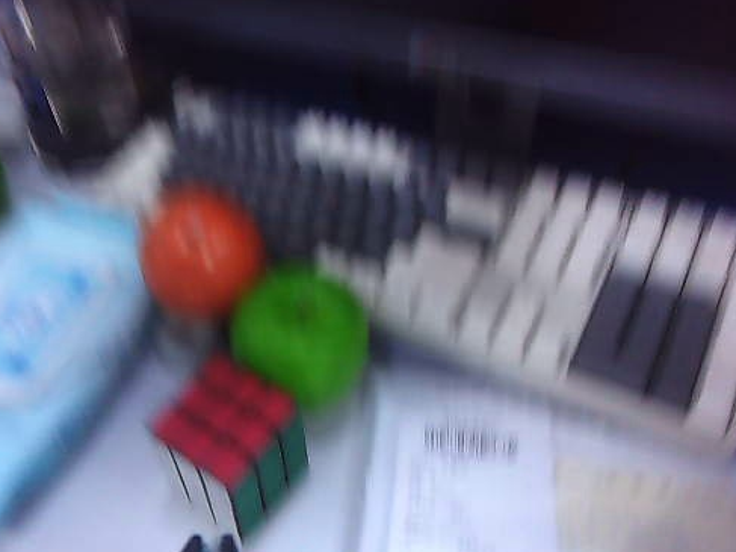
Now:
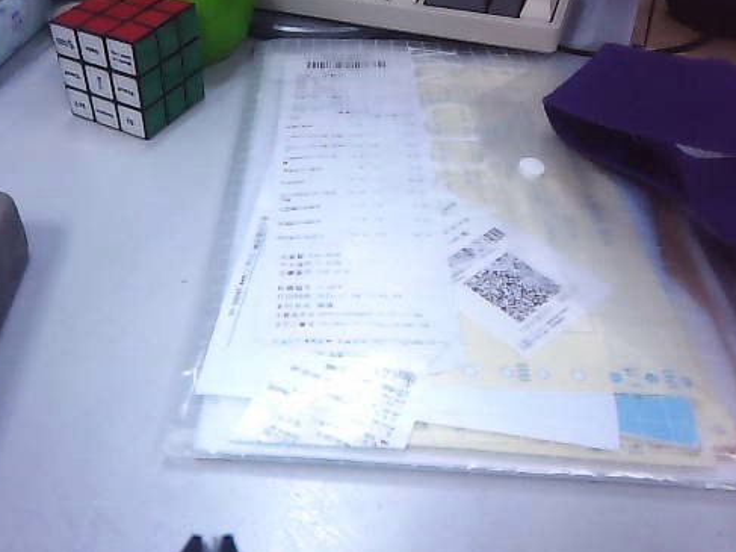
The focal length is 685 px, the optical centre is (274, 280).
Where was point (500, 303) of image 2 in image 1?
out of view
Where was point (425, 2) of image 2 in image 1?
[568, 371]
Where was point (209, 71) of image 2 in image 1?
[315, 421]
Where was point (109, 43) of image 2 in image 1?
[208, 483]
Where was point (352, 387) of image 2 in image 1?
out of view
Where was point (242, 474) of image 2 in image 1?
out of view
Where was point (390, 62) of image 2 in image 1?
[523, 445]
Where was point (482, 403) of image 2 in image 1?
out of view
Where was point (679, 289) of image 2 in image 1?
out of view
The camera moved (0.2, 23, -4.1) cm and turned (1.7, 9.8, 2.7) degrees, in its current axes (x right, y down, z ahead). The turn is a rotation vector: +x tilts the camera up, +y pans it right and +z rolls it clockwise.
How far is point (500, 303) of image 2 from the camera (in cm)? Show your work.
In image 1: out of view, so can't triangulate
Depth ≈ 27.3 cm
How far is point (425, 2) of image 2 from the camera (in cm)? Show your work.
In image 1: (568, 371)
Lens distortion: small
With the camera's turn undone = (568, 371) rotated by (-1.7, -9.8, -2.7) degrees = (443, 376)
Disparity in y = 376 - 2 = 374 px
Pixels from centre = 376 - 280 = 96 px
Depth = (focal length × move down - pixels from centre × move ahead) / disparity = (685 × 23 - 96 × (-4.1)) / 374 = (15755 - (-393.6)) / 374 = 16148.6 / 374 = 43.2 cm
